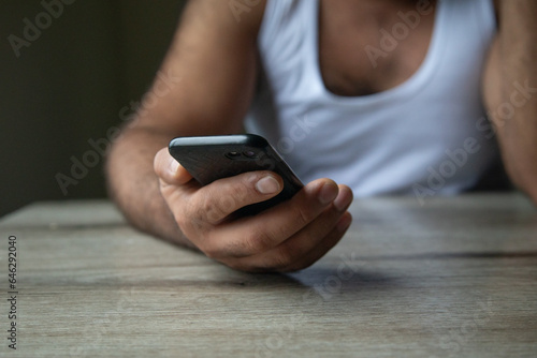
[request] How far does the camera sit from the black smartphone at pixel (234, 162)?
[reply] 56.0cm
